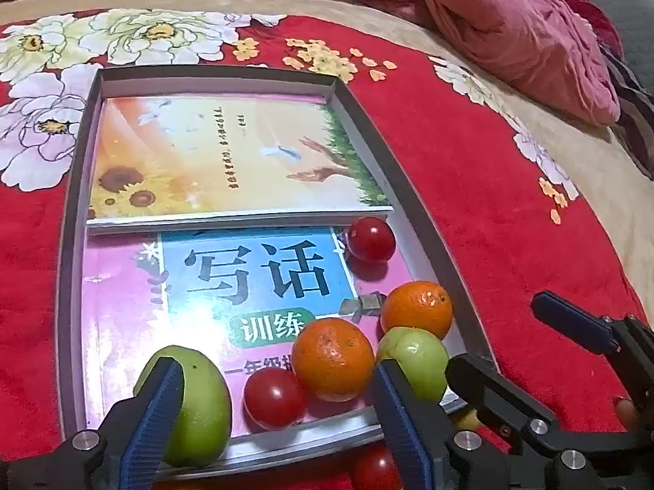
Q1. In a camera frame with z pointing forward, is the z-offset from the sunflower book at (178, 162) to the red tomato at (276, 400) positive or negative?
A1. negative

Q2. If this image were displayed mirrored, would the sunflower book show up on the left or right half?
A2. right

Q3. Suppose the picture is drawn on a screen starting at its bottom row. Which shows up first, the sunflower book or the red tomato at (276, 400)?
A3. the red tomato

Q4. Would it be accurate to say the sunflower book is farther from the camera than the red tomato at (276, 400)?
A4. yes

